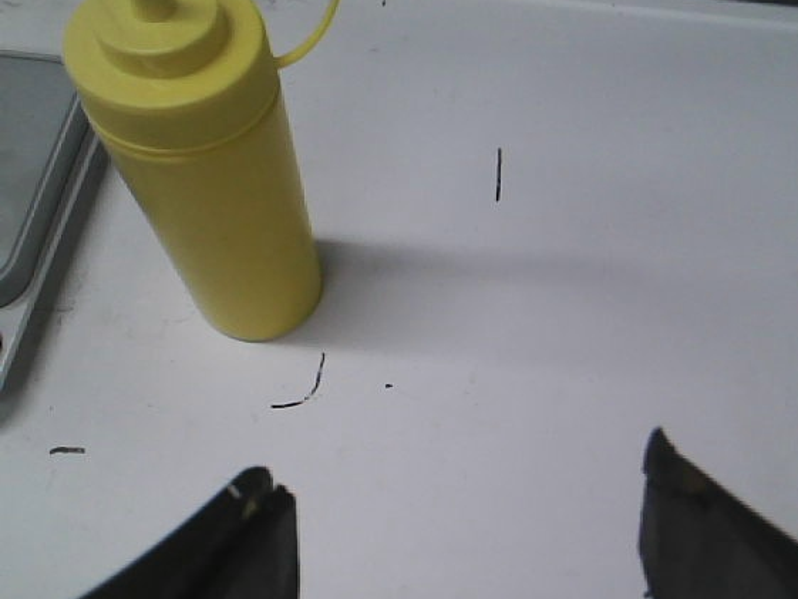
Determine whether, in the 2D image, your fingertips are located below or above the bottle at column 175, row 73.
below
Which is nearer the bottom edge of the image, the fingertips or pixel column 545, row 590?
pixel column 545, row 590
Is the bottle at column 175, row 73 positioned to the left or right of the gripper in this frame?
left
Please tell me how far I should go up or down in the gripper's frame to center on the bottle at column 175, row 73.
up 66 mm
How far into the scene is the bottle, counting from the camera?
211 mm
